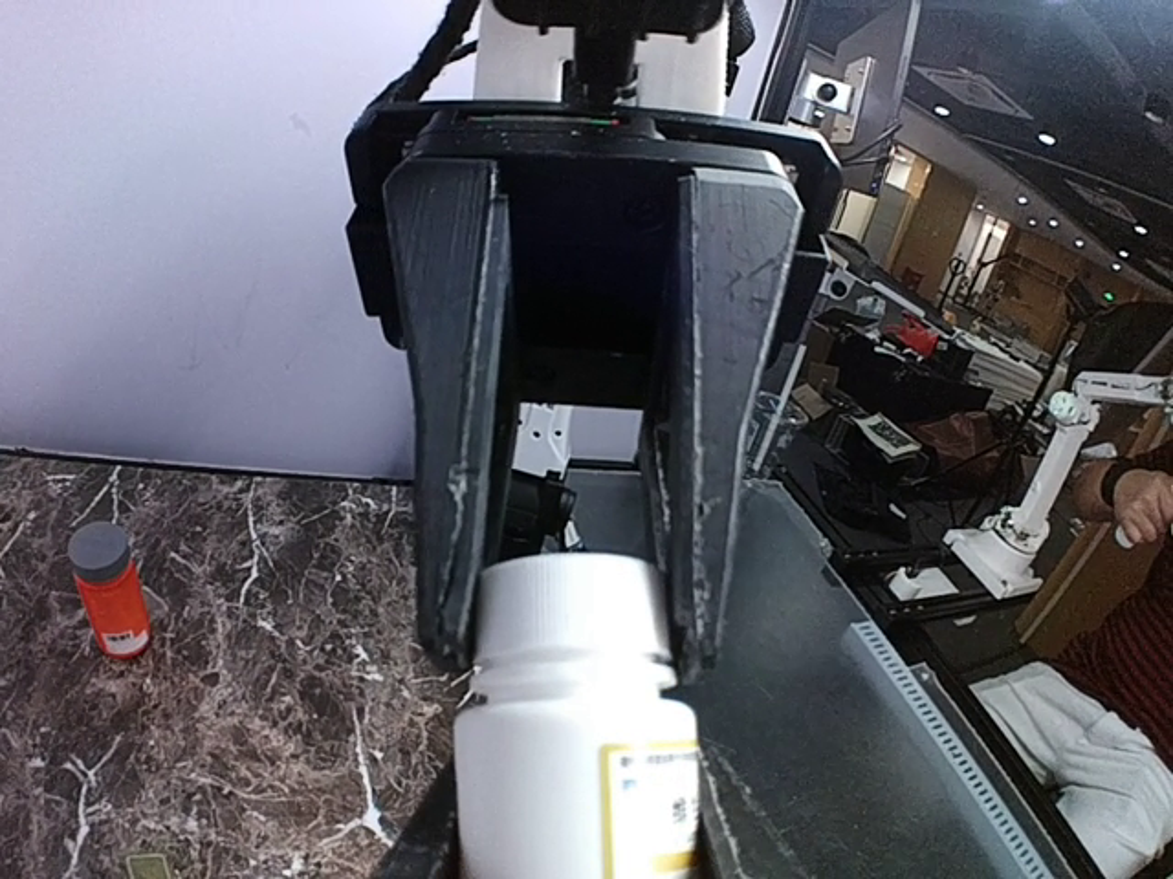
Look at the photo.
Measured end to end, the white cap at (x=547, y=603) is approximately 0.025 m.
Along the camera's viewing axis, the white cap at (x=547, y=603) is 0.078 m out.
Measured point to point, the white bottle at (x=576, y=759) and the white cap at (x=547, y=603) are 0.020 m apart.
